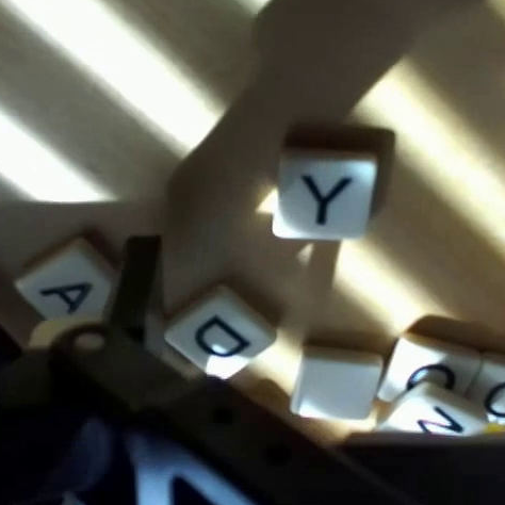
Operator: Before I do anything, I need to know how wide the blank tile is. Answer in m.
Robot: Approx. 0.018 metres
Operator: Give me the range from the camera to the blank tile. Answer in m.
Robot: Approx. 0.178 metres
